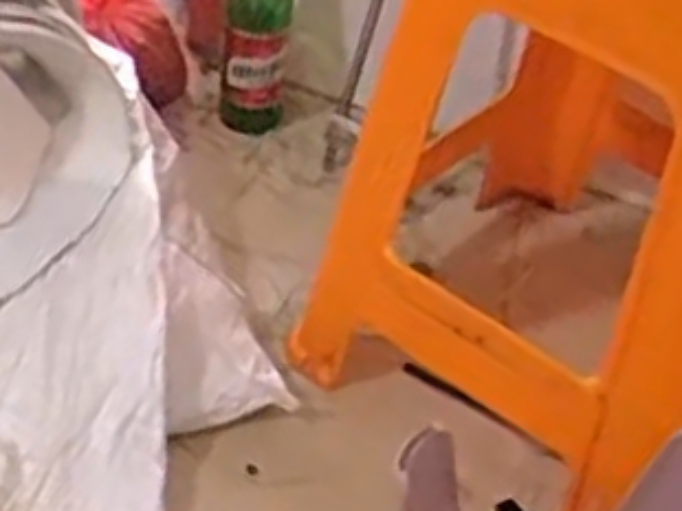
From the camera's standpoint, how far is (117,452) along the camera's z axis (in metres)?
1.028

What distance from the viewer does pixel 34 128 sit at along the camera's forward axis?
3.932 ft

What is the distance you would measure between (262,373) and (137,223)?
0.172 metres

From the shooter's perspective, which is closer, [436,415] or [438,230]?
[436,415]

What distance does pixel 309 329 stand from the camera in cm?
117.2

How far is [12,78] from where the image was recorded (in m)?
1.206

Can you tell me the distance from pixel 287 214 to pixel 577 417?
0.456 m

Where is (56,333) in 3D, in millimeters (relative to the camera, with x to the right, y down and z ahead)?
(-237, 65, 1066)

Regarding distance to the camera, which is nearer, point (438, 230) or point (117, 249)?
point (117, 249)

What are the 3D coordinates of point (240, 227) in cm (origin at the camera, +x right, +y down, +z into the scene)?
(-10.3, -2.8, 133.0)

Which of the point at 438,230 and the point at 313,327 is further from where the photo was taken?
the point at 438,230

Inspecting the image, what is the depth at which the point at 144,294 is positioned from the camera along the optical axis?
1094 mm

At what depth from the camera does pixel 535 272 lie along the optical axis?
4.585 ft

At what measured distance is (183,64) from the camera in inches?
58.97

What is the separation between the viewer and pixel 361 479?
44.66 inches

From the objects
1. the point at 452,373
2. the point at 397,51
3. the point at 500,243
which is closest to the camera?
the point at 397,51

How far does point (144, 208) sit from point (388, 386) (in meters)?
0.272

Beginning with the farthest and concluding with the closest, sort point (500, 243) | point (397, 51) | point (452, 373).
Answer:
point (500, 243) > point (452, 373) > point (397, 51)

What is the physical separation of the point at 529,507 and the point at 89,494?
0.378m

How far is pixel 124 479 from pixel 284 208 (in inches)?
17.41

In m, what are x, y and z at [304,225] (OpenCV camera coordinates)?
(-0.039, -0.031, 1.378)

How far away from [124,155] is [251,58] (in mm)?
254

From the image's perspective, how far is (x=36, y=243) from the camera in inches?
43.33
